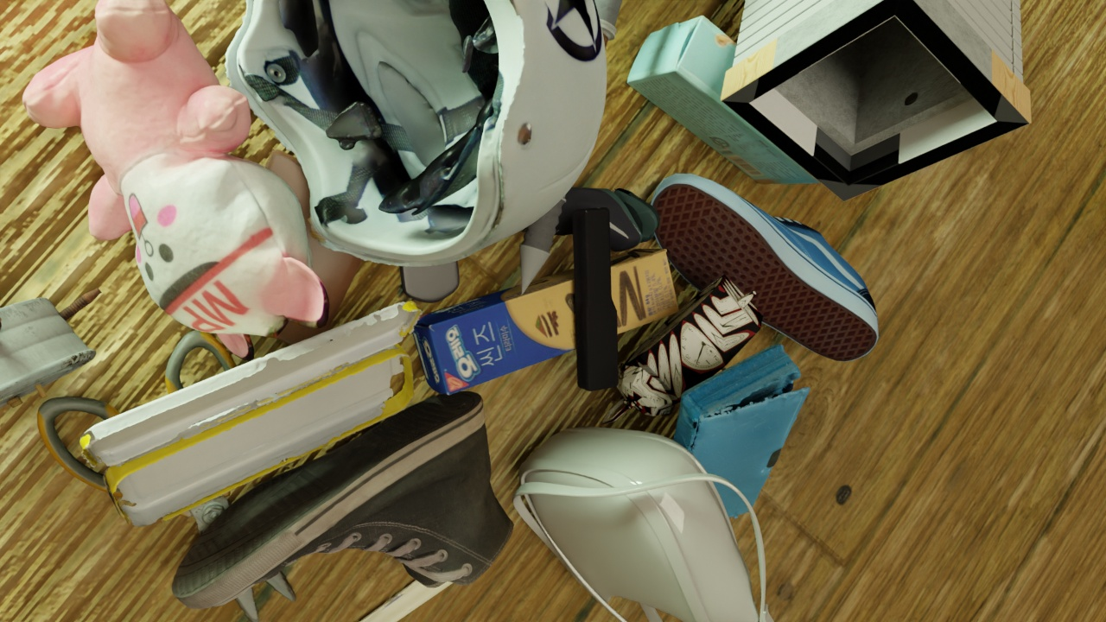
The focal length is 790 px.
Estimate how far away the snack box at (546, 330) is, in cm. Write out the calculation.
Opposite edges: (419, 358), (672, 278)
Actual span ≈ 20.8 cm
Apparent span = sqrt((672 - 419)^2 + (358 - 278)^2) = 265 px
Distance = focal length * actual span / apparent span = 790 * 20.8 / 265 = 62.0 cm
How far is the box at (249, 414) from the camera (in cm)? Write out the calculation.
Opposite edges: (83, 453), (419, 314)
Actual span ≈ 23.5 cm
Apparent span = sqrt((419 - 83)^2 + (453 - 314)^2) = 364 px
Distance = focal length * actual span / apparent span = 790 * 23.5 / 364 = 51.0 cm
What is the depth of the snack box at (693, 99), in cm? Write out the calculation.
Opposite edges: (640, 47), (817, 181)
Actual span ≈ 18.4 cm
Apparent span = sqrt((817 - 640)^2 + (181 - 47)^2) = 222 px
Distance = focal length * actual span / apparent span = 790 * 18.4 / 222 = 65.5 cm
